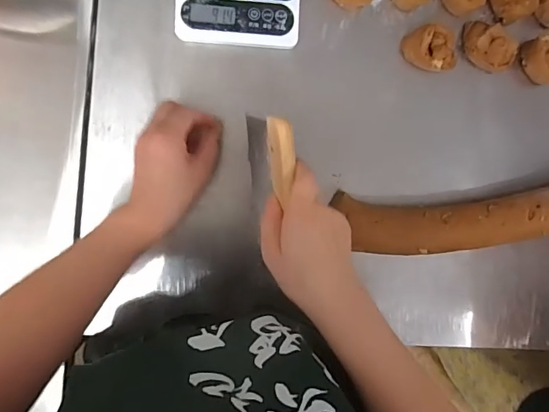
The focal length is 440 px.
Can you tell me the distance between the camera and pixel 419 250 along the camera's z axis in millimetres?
505

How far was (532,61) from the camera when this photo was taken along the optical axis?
0.487 meters

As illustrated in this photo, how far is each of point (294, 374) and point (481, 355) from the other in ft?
2.722

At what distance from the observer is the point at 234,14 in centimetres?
47.1

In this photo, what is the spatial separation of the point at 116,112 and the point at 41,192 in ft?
0.386

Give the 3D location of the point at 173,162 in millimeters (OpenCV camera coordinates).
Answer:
(-94, -43, 425)

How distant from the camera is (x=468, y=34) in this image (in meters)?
0.487

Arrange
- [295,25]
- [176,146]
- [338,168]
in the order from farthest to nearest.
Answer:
[338,168], [295,25], [176,146]

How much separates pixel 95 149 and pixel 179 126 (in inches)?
5.34

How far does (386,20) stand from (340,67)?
7.7cm

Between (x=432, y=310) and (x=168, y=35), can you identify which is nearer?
(x=168, y=35)

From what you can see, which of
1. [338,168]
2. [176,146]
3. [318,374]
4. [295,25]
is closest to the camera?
[318,374]

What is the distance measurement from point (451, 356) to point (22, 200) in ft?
3.242

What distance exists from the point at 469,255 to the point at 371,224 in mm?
155

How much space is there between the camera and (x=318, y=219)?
15.01 inches

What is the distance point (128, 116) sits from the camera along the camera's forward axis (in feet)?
1.685

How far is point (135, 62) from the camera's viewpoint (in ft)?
1.713

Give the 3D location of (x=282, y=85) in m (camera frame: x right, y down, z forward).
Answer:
(0.011, -0.144, 0.514)

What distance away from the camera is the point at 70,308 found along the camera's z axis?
35.7 cm

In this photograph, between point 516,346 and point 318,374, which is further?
point 516,346

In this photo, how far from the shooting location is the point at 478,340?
1.882 feet

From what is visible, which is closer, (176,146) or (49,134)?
(176,146)

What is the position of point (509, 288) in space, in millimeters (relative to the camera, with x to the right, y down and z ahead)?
(304, 106, 559)
